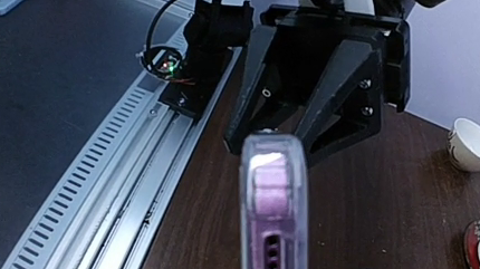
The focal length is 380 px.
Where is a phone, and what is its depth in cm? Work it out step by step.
Position in the image: (275, 186)
Edges: (242, 250), (307, 250)
Span in pixels = 307 - 242 = 65 px
Physical span ≈ 1.1 cm
Distance = focal length · physical span / span in pixels = 380 · 1.1 / 65 = 6.4 cm
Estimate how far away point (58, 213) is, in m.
0.354
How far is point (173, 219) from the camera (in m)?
0.409
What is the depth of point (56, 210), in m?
0.355
